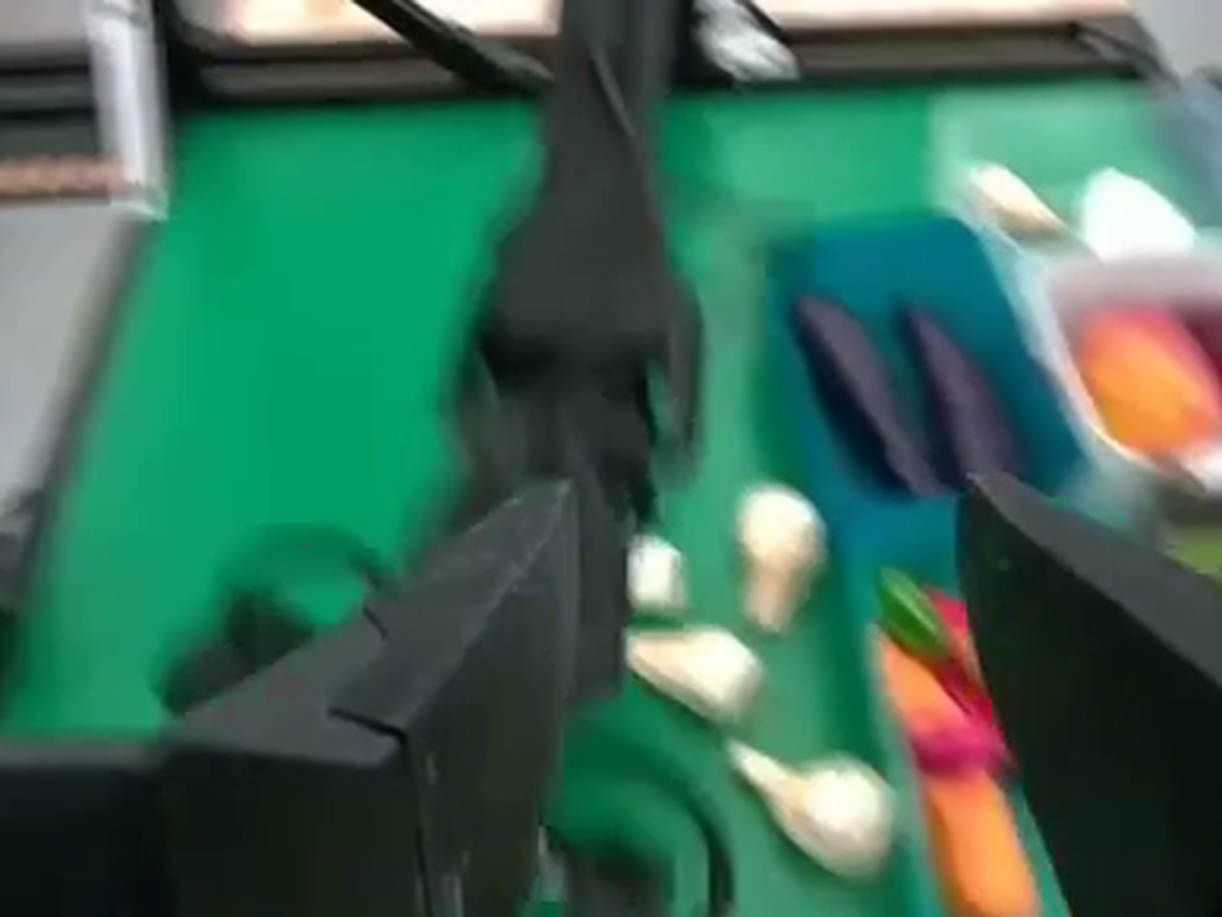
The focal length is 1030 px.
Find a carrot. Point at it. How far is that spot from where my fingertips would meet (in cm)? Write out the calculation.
Where the fingertips would meet: at (759, 534), depth ~ 10.9 cm
Carrot: at (974, 836), depth ~ 40.8 cm
Forward = object depth - fingertip depth = 40.8 - 10.9 = 29.9 cm
Right of the fingertips ~ 11.5 cm
Down from the fingertips ~ 17.2 cm
Straight-line distance = sqrt(forward**2 + right**2 + down**2) = sqrt(29.9**2 + 11.5**2 + 17.2**2) = 36.4 cm
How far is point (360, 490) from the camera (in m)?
0.553
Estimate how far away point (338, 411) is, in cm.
58.7
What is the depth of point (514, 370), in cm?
33.4
